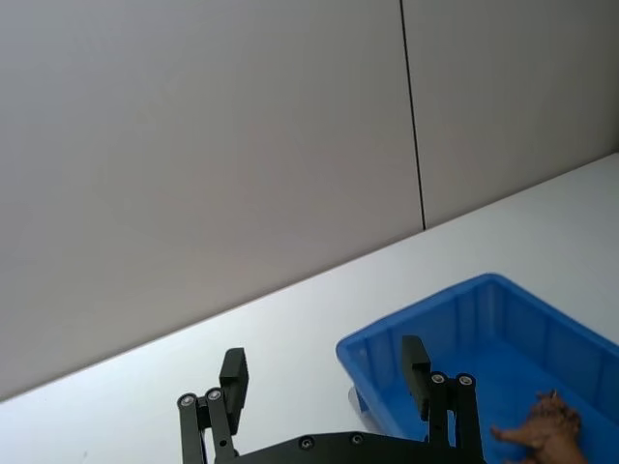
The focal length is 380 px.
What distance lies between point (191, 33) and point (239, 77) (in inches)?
2.60

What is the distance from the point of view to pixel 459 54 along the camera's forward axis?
52.9cm

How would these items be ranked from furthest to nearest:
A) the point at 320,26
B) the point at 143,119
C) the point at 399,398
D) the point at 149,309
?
the point at 149,309, the point at 320,26, the point at 143,119, the point at 399,398

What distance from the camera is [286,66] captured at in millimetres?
450

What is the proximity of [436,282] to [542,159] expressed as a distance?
13.92 inches

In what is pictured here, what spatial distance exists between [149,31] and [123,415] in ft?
1.29

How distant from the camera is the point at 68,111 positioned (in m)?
0.38

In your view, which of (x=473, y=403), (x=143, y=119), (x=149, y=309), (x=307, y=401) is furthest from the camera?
(x=149, y=309)

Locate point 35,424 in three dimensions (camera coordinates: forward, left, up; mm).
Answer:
(395, 288, -208)

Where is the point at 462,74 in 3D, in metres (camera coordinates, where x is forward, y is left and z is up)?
(0.543, -0.217, 0.217)

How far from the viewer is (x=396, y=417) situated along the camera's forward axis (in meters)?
0.32

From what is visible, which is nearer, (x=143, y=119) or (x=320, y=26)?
(x=143, y=119)

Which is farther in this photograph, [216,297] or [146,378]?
[216,297]

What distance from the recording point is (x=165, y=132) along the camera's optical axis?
425 mm

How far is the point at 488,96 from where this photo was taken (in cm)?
57.2

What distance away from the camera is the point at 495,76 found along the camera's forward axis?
1.847 feet

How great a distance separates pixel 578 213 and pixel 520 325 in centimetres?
32.2

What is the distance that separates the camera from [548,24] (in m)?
0.56

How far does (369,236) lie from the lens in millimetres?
578

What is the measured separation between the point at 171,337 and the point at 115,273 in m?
0.11

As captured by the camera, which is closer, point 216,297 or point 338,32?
point 338,32

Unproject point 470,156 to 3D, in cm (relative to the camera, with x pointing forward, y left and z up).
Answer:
(59.9, -25.1, 11.1)

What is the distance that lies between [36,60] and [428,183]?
50.7 cm
